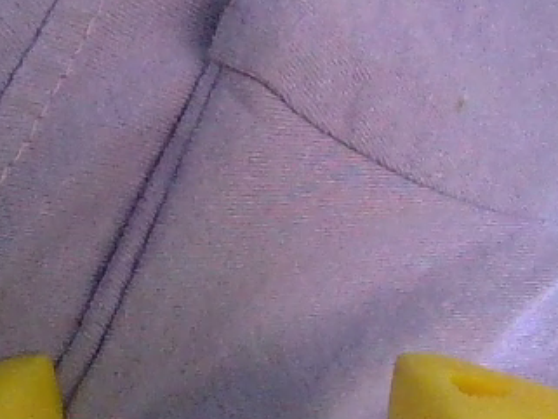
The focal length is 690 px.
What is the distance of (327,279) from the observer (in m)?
0.12

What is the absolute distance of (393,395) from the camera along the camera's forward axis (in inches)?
3.80

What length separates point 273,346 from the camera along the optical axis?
0.11 m

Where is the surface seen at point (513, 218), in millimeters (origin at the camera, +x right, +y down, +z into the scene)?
(47, 1, 144)

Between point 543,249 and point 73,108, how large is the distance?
0.347 feet

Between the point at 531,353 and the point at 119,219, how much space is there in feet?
0.33

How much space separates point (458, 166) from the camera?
0.13m

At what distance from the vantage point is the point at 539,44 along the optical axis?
0.467 ft

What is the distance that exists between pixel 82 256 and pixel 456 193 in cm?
7.4

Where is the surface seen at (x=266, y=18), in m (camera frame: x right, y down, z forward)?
(-0.002, -0.029, 0.102)

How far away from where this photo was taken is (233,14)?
0.323 feet

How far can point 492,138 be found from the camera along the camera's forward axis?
138 millimetres

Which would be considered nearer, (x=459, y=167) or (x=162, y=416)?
(x=162, y=416)

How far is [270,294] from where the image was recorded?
0.367 feet

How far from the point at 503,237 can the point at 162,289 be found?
0.07m

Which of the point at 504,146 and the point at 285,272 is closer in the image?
the point at 285,272

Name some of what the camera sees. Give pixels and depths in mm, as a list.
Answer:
- t-shirt (174, 152): 97 mm
